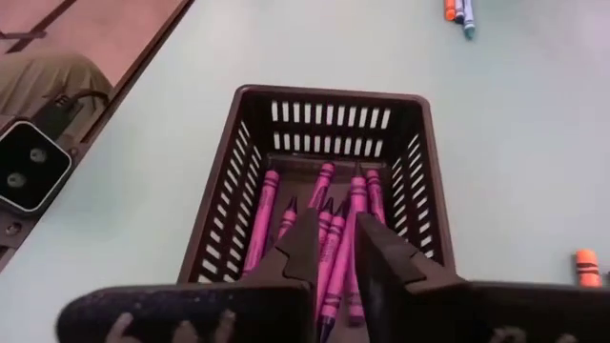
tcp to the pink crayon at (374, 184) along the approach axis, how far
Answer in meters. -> Looking down the gripper's axis, the fingertips are behind the pink crayon at (374, 184) by 0.089 m.
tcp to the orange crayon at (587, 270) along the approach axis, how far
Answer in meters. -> Looking down the gripper's axis, the fingertips are behind the orange crayon at (587, 270) by 0.048 m.
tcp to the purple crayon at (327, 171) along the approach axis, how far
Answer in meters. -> Looking down the gripper's axis, the fingertips are behind the purple crayon at (327, 171) by 0.097 m.
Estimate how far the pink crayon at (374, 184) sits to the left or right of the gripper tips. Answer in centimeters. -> For the fingers to line up with the pink crayon at (374, 184), the hand should shift 3.1 cm to the right.
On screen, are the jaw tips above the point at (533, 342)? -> Yes.
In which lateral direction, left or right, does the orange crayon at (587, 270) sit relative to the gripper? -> To center on the orange crayon at (587, 270), the arm must translate right.
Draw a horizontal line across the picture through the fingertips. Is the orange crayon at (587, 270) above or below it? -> The orange crayon at (587, 270) appears below the fingertips in the picture.
